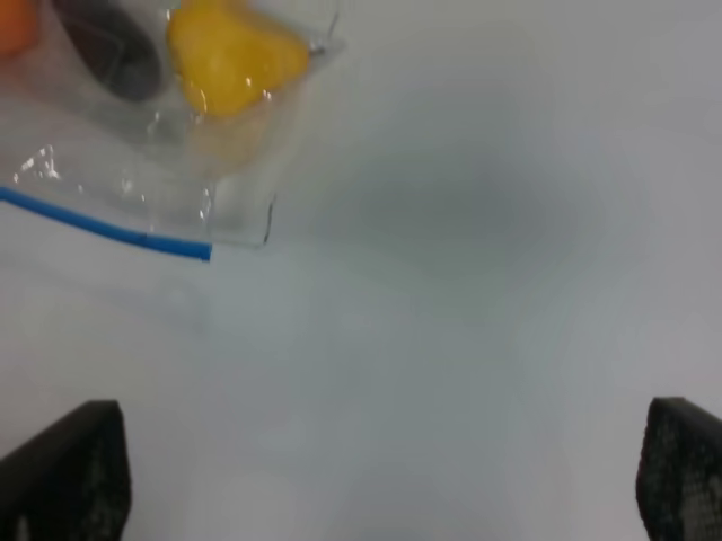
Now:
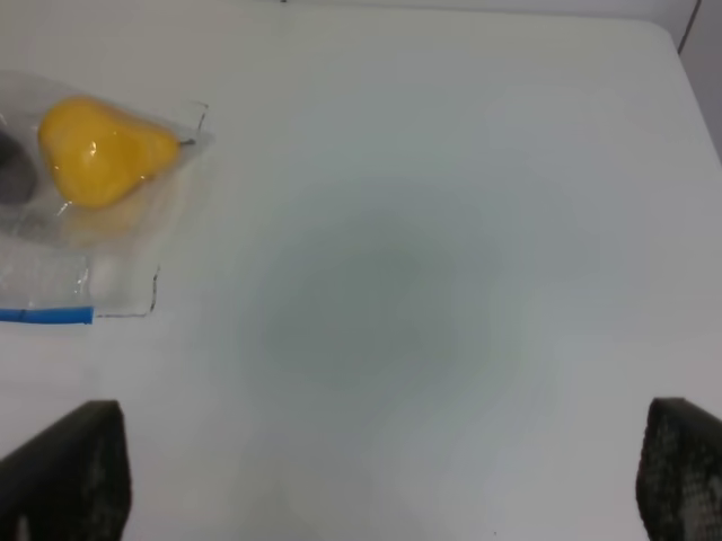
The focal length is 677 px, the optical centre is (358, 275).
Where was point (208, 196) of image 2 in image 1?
[334, 118]
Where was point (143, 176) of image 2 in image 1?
[269, 89]
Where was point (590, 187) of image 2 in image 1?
out of view
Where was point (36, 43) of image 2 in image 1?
out of view
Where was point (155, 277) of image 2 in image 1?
[272, 206]
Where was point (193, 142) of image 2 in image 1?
[323, 51]
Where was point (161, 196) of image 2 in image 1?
[286, 112]
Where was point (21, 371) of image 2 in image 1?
[138, 289]
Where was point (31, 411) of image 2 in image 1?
[145, 333]
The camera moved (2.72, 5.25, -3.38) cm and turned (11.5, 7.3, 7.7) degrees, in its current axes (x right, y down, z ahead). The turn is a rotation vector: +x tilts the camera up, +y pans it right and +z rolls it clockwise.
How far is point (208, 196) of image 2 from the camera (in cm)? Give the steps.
Same point in image 1: (334, 118)
Lens distortion: small
Corrected for the turn = (334, 118) rotated by (-11.5, -7.3, -7.7) degrees = (237, 265)
Shift in y = 265 - 196 = 69 px
Pixels from centre = 265 - 275 = -10 px
Depth = (focal length * move down - pixels from centre * move ahead) / shift = (677 * 5.25 - (-10) * (-3.38)) / 69 = (3554.25 - 33.8) / 69 = 3520.45 / 69 = 51.0 cm
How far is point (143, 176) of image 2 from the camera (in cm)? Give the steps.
Same point in image 1: (269, 89)
Lens distortion: small
Corrected for the turn = (269, 89) rotated by (-11.5, -7.3, -7.7) degrees = (168, 245)
Shift in y = 245 - 176 = 69 px
Pixels from centre = 245 - 275 = -30 px
Depth = (focal length * move down - pixels from centre * move ahead) / shift = (677 * 5.25 - (-30) * (-3.38)) / 69 = (3554.25 - 101.4) / 69 = 3452.85 / 69 = 50.0 cm
